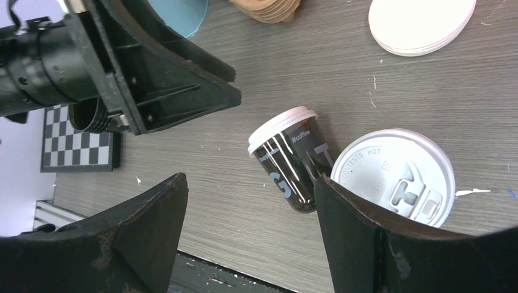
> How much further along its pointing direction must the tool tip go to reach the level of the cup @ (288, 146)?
93 mm forward.
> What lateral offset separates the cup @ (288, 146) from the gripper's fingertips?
Estimate: 37 mm to the right.
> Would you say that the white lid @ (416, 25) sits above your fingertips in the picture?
Yes.
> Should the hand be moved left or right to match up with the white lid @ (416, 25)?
It's right for the white lid @ (416, 25).
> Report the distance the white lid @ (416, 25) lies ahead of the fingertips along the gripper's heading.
About 181 mm.
